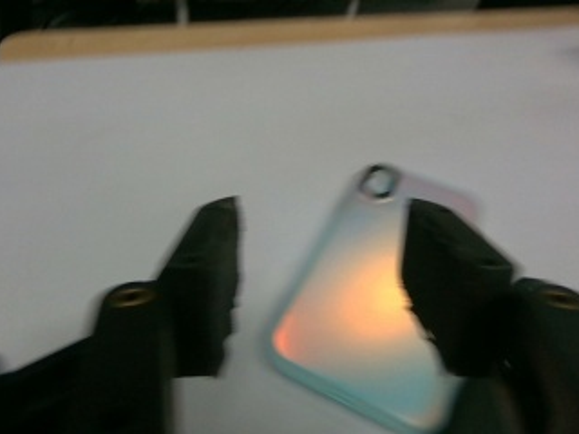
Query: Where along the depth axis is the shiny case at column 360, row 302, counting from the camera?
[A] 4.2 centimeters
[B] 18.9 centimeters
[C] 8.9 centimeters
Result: [B]
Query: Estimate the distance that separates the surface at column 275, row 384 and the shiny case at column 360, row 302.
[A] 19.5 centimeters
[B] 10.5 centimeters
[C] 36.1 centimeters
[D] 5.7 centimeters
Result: [D]
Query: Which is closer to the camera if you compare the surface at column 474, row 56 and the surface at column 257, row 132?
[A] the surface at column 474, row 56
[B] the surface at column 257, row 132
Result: [B]
